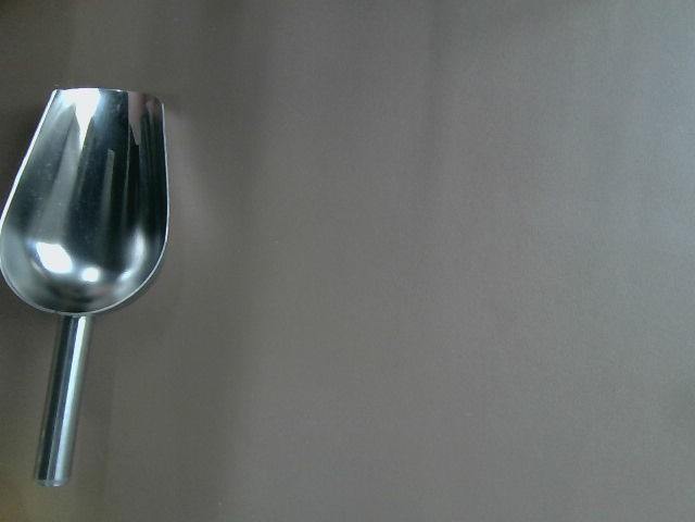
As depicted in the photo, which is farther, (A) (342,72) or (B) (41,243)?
(A) (342,72)

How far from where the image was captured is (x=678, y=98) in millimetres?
344

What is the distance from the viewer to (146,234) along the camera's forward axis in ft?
1.02

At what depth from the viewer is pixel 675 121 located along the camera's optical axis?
1.130ft

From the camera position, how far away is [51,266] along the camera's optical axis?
0.30 m

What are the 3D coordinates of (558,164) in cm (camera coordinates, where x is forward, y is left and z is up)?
(34.2, -14.3, 6.4)

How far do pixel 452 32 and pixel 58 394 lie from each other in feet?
1.09

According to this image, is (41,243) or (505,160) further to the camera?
(505,160)

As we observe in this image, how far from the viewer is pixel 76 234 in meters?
0.31

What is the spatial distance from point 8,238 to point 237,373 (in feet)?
0.52

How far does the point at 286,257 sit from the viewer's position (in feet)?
1.11

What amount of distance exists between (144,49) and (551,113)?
0.906 ft

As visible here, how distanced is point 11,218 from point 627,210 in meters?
0.39

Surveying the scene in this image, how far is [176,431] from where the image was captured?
1.102 ft

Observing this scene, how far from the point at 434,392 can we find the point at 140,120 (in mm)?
263

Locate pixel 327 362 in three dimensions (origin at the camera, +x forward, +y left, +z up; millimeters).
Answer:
(339, 14, -70)

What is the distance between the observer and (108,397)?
0.33 meters

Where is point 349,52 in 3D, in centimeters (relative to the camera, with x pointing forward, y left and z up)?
(33.7, 0.0, 13.9)

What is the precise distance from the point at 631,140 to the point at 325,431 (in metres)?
0.29

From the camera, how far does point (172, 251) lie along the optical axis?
1.098 ft
